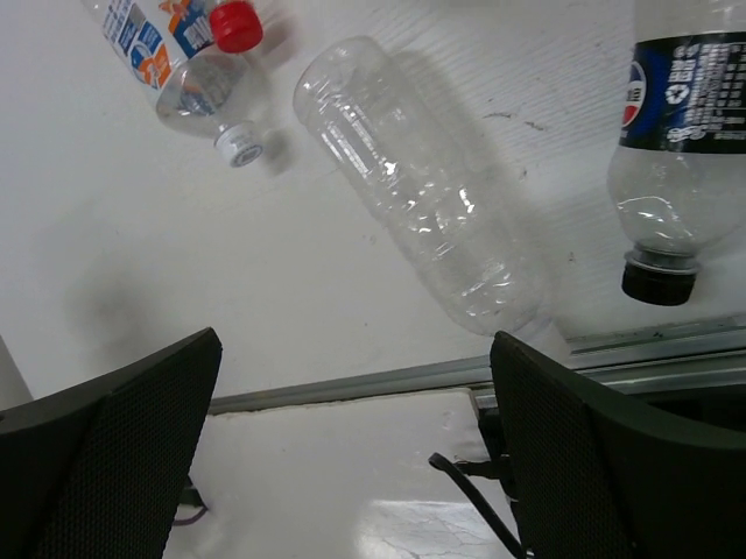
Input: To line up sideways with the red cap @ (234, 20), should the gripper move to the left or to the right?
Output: Left
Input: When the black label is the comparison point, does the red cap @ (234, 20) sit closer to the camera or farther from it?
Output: Farther
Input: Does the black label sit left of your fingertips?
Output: No
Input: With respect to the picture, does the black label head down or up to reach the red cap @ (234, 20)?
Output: Up
